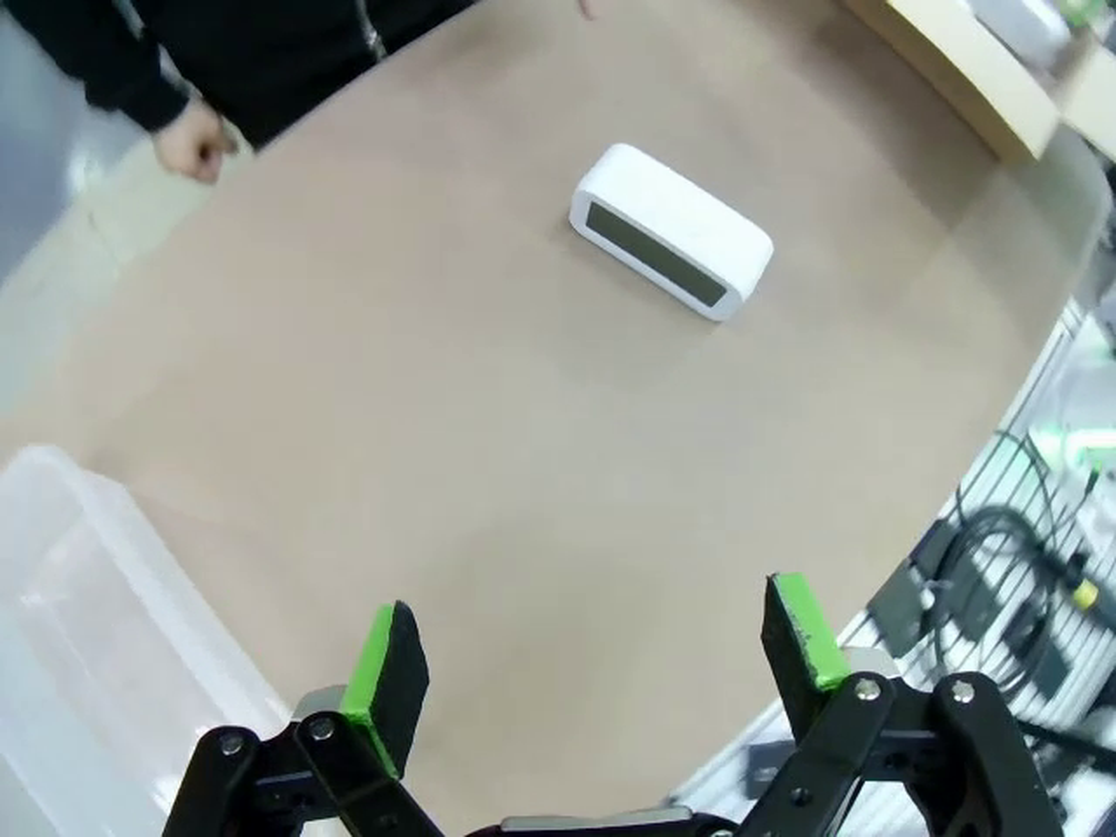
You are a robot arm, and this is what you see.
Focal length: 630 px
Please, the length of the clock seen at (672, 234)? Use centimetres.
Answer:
Around 13.2 cm long.
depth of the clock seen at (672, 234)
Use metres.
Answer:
About 0.388 m from the camera.
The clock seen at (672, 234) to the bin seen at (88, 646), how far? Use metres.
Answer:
It's about 0.545 m.
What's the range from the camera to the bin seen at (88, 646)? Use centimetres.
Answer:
38.9 cm, roughly.
